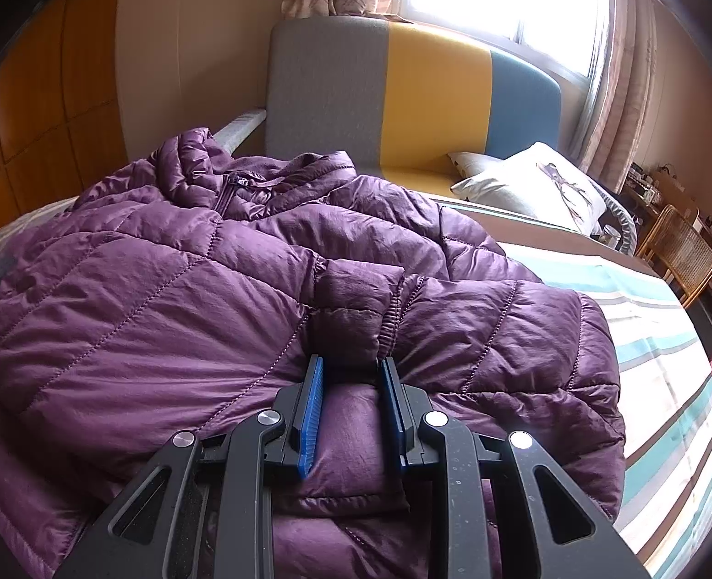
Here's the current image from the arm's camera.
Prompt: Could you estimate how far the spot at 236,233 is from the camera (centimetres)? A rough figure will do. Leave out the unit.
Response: 14

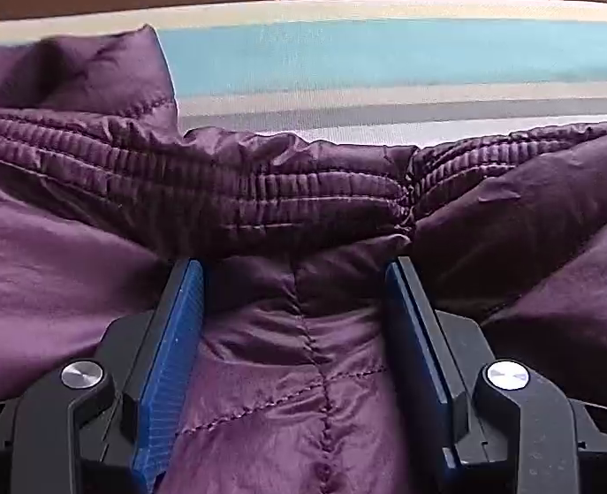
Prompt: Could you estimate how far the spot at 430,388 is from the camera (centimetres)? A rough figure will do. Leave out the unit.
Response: 8

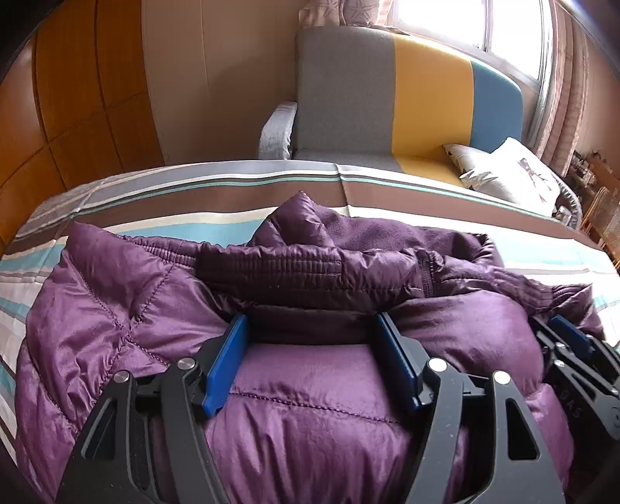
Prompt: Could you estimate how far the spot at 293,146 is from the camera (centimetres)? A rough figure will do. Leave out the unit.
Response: 80

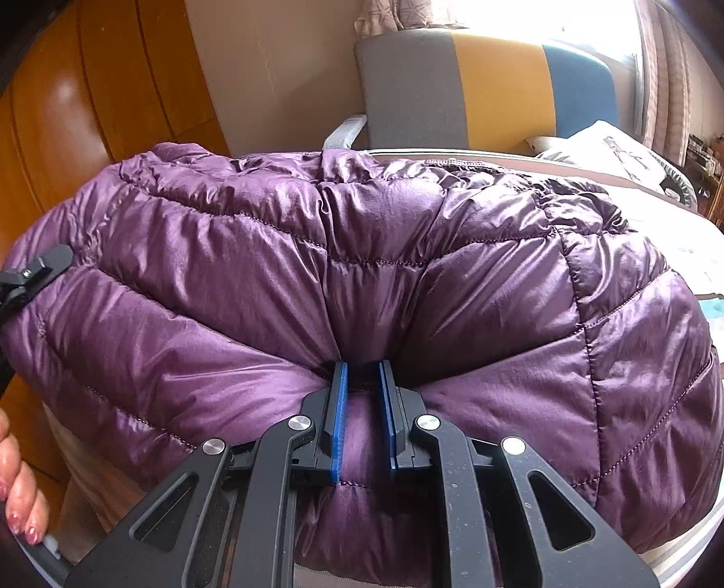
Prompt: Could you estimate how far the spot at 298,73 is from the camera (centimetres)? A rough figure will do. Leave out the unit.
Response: 96

